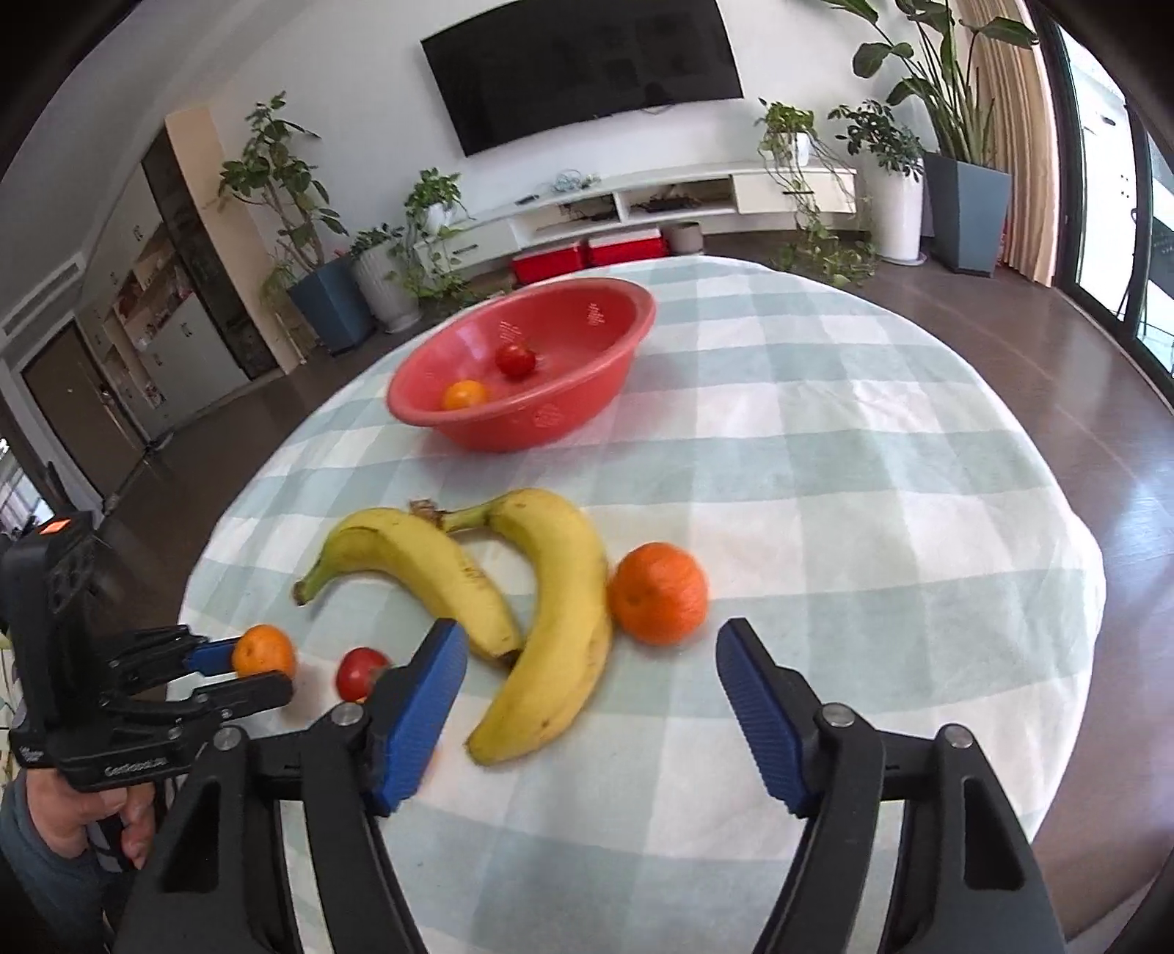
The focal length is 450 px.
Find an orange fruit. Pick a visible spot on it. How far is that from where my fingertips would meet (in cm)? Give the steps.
Where the fingertips would meet: at (592, 634), depth ≈ 12.9 cm
Orange fruit: at (658, 591), depth ≈ 15.6 cm
Ahead = object depth - fingertip depth = 15.6 - 12.9 = 2.7 cm
Right of the fingertips ≈ 2.4 cm
Down from the fingertips ≈ -0.8 cm
Distance = √(ahead² + right² + down²) = √(2.7² + 2.4² + (-0.8)²) = 3.7 cm
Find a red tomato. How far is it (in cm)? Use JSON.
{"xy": [365, 664], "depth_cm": 17.4}
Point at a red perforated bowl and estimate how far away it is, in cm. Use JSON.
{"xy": [585, 329], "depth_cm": 34.4}
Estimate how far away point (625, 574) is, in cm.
16.7
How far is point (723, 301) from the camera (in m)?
0.369
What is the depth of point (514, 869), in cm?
12.2
